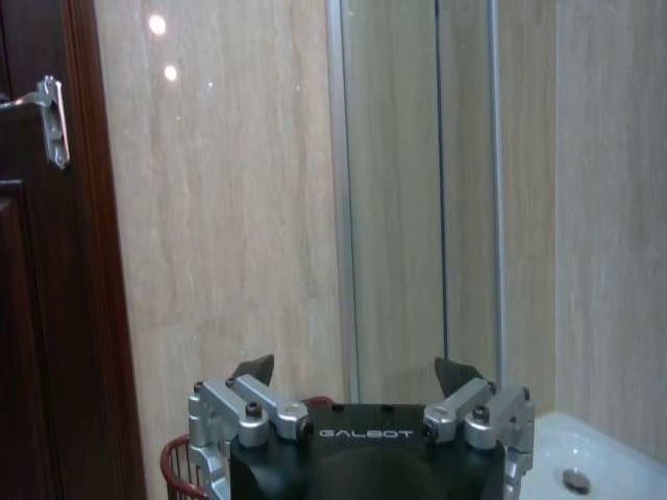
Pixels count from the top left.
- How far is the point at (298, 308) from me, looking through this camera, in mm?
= 882
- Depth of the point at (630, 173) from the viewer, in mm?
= 1006
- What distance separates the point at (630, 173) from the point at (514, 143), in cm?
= 32.5
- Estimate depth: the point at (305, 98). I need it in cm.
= 86.0
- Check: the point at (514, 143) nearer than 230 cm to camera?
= Yes.
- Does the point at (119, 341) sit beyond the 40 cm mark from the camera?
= Yes.
